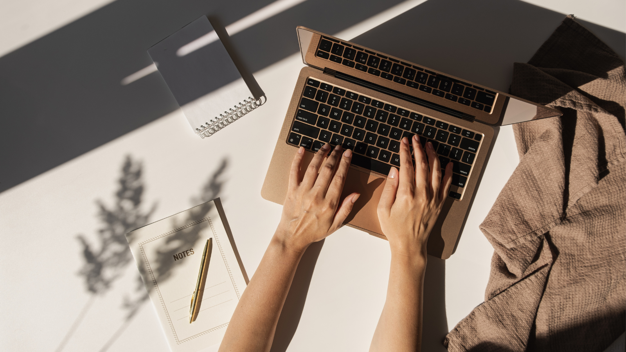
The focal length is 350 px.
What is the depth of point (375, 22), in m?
0.546
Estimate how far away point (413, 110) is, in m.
0.498
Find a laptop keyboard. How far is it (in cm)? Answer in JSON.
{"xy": [377, 132], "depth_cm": 50.0}
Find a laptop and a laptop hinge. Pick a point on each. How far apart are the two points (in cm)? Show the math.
Laptop: at (381, 121), depth ≈ 50.0 cm
Laptop hinge: at (399, 94), depth ≈ 49.7 cm
Difference in the image plane ≈ 4.5 cm
Depth difference = 50.0 - 49.7 = 0.3 cm
Straight-line distance = sqrt(difference in the image plane^2 + depth difference^2) = sqrt(4.5^2 + 0.3^2) = 4.5 cm
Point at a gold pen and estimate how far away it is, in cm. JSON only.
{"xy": [200, 280], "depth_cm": 52.0}
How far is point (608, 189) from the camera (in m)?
0.506
